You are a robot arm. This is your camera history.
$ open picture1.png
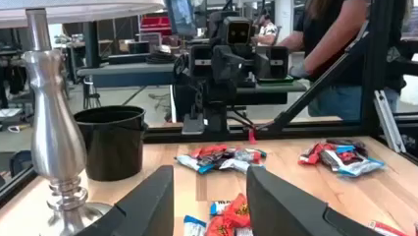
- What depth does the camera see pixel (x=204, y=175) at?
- 59.1 cm
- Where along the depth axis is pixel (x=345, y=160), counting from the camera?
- 62.8 cm
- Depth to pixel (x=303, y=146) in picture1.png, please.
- 72.0 cm
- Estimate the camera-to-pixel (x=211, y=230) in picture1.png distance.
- 39.8 cm
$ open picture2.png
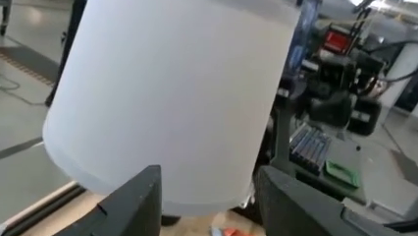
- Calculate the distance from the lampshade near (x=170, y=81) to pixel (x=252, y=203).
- 65.3 cm
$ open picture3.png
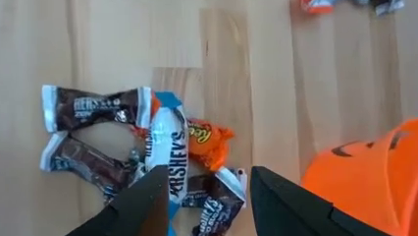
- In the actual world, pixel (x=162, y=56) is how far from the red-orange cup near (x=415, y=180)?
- 18.3 cm
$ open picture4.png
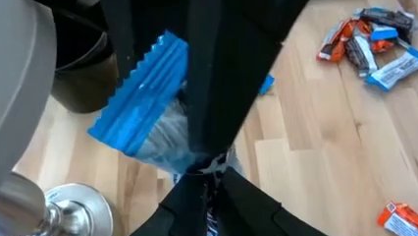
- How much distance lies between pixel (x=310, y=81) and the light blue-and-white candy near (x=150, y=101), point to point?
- 42.3 cm
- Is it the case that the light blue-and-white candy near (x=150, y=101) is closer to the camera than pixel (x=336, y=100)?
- Yes
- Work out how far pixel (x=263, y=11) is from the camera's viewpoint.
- 8.4 cm
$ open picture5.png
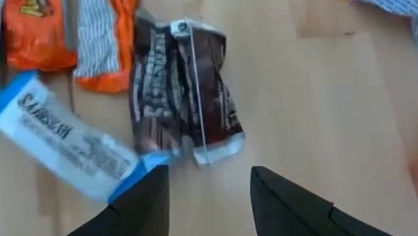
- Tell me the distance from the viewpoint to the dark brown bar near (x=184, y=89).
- 16.1 cm
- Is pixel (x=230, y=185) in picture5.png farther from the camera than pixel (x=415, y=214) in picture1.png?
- No
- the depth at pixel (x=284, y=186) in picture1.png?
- 9.0 cm
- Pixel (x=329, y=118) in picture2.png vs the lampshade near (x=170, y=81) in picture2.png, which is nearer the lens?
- The lampshade near (x=170, y=81) in picture2.png
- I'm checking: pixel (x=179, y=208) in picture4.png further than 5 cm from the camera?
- Yes
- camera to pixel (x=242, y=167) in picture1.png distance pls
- 60.0 cm
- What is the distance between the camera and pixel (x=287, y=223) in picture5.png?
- 7.8 cm
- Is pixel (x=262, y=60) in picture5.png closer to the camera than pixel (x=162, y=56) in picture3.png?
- Yes
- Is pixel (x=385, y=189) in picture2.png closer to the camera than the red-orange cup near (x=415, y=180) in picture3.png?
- No
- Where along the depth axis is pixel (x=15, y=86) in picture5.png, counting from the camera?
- 15.4 cm
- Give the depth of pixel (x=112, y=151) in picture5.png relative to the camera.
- 15.4 cm
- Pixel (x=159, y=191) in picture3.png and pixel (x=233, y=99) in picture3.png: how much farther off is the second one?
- 18.8 cm
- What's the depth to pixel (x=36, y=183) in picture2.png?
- 182.3 cm
